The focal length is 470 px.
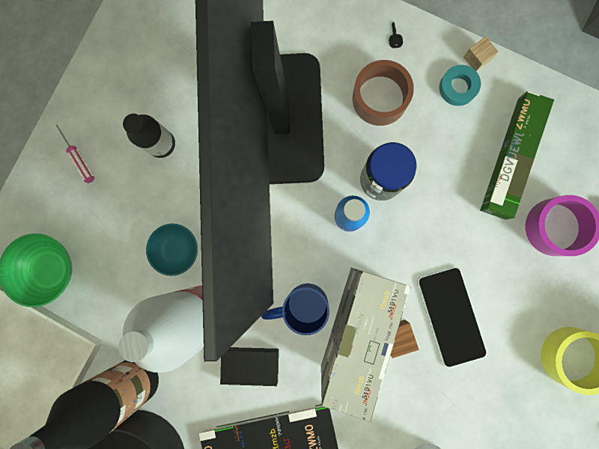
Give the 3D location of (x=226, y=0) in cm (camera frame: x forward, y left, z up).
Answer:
(38.1, 5.9, 18.1)

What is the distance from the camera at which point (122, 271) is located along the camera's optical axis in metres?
0.791

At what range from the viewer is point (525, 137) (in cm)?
74.1

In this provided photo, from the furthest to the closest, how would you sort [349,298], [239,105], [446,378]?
[446,378] → [349,298] → [239,105]

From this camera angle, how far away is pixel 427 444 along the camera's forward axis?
74.4cm

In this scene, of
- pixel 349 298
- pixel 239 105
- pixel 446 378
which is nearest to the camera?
pixel 239 105

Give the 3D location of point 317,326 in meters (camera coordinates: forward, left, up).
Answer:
(0.696, -0.026, -0.151)

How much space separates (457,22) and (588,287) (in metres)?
1.280

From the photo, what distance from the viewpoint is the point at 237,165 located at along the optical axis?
40.2 cm

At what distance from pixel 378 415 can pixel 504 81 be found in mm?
586

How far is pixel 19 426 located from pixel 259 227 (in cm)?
58.3

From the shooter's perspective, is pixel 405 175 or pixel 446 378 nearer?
pixel 405 175

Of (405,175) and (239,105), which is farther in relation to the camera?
(405,175)

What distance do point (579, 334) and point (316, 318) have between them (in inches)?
15.64

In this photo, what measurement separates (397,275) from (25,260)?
619mm

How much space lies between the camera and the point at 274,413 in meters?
0.764

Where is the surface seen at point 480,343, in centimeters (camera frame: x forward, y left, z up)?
(75.1, -28.7, -18.9)

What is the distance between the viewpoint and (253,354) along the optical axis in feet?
2.446

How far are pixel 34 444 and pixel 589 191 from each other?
0.843 m

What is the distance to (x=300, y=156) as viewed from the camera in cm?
78.2

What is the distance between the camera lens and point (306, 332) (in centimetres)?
66.8

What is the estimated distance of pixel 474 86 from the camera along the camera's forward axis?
76.8cm

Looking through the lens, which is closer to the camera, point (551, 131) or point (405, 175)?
point (405, 175)
